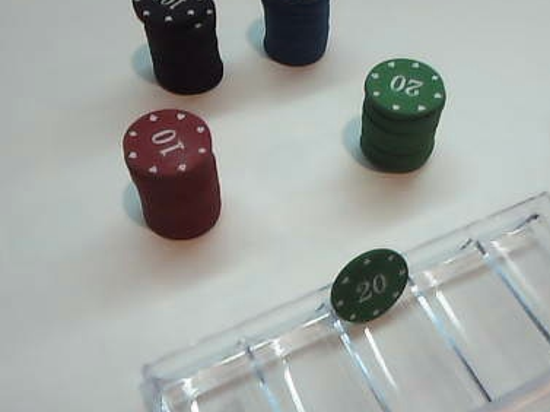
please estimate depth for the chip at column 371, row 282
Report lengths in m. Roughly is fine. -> 0.29 meters
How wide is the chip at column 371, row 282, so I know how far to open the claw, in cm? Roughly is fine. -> 4 centimeters
